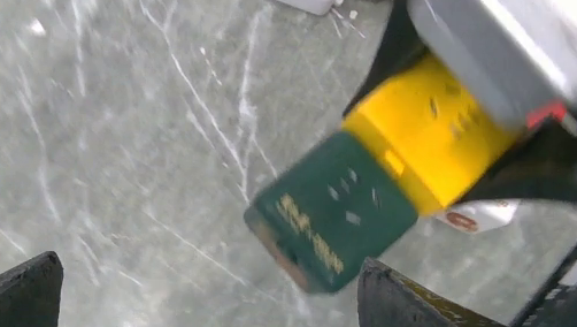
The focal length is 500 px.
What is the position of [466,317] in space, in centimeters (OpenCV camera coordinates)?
(3.5, 3.0, 10.0)

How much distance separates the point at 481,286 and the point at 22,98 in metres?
0.390

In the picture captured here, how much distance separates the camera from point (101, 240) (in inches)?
14.32

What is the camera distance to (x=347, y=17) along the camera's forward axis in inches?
16.88

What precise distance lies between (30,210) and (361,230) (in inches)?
10.63

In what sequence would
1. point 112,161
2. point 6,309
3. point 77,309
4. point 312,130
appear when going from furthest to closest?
point 312,130, point 112,161, point 77,309, point 6,309

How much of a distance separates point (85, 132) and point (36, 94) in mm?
51

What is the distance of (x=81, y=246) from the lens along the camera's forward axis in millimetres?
360

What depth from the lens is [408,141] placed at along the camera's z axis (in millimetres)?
225

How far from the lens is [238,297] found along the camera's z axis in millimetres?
369

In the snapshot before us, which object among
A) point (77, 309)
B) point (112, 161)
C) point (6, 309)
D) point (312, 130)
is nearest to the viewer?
point (6, 309)

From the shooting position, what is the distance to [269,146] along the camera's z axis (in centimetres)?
39.7

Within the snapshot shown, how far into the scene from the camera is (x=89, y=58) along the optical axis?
39.2 cm

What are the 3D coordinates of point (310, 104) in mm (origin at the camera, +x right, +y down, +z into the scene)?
(17, -47, 409)

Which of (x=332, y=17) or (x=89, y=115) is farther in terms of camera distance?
(x=332, y=17)

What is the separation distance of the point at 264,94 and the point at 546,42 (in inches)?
11.98

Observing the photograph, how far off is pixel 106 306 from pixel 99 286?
0.017 m

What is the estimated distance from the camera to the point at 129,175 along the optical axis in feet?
1.237

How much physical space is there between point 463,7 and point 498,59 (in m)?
0.014

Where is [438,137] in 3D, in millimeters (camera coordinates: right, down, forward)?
(65, -11, 227)

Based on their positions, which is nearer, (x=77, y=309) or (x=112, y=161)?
(x=77, y=309)

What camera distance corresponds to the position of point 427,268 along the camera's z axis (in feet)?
1.291

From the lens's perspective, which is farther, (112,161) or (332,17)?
(332,17)
